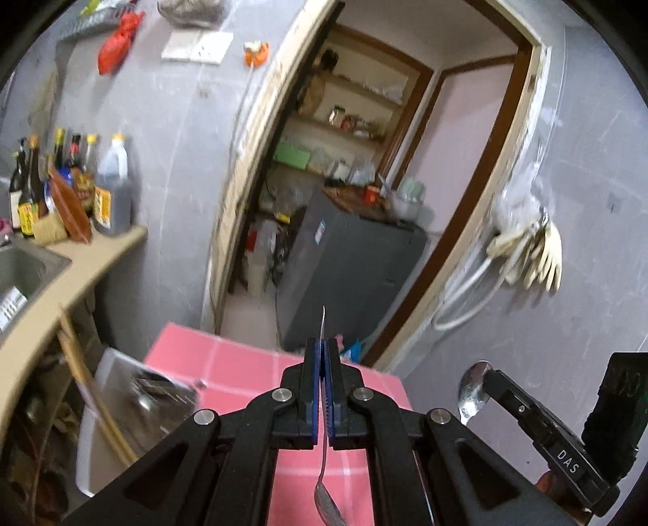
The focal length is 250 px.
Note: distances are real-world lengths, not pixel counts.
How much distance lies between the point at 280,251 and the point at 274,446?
5.406 ft

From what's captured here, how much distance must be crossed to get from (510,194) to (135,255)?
1.15 meters

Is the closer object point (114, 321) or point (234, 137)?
point (234, 137)

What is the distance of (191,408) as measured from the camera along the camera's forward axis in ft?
0.54

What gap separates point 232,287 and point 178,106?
1.32 m

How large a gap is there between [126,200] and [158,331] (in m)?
0.49

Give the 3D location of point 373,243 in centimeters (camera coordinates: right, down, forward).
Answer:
(23.4, -16.6, 106.9)

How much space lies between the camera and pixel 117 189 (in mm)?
406

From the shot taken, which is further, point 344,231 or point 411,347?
point 344,231

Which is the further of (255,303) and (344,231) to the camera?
(255,303)

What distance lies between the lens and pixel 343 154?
68.65 inches

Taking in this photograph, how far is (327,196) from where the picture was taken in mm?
1145

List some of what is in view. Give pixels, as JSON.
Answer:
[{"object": "steel spoon", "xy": [329, 504]}]

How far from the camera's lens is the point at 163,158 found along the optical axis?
469 mm

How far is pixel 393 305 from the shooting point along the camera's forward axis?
128.9 cm

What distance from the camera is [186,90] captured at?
0.39 metres

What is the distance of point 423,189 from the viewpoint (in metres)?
1.28

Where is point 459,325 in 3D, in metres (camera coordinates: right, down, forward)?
(0.510, 0.158, 0.805)
